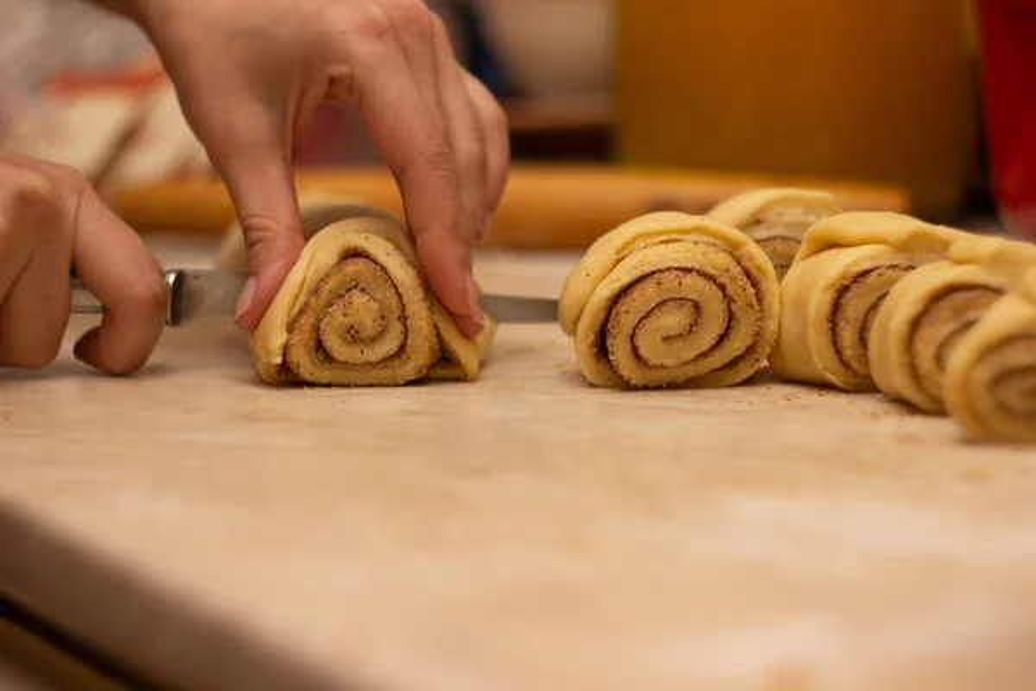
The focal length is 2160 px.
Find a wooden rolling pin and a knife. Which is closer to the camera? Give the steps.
Wooden rolling pin: pixel (524, 206), depth ≈ 96.0 cm
Knife: pixel (228, 287), depth ≈ 65.0 cm
Comparison: 65.0 < 96.0
Answer: knife
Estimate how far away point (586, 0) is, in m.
1.251
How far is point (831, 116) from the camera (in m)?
1.047
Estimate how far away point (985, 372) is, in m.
0.522
